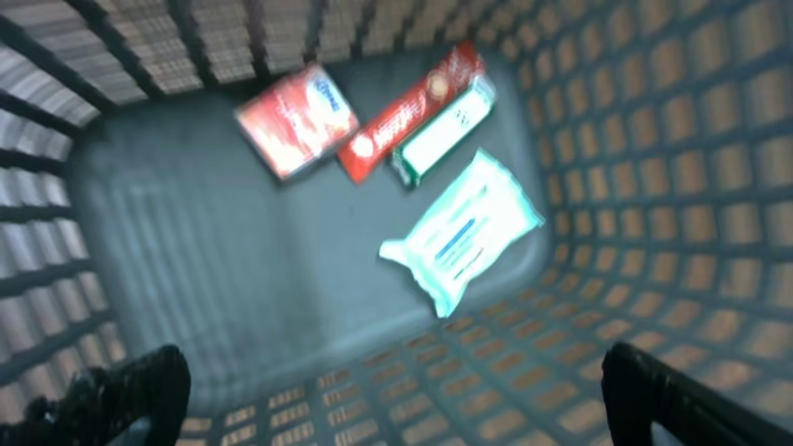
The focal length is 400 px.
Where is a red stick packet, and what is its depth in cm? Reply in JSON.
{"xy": [411, 110], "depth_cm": 32.7}
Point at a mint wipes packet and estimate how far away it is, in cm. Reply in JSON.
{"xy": [480, 216], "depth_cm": 33.5}
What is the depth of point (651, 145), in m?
0.27
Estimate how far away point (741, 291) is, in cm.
23.0
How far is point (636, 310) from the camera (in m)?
0.27
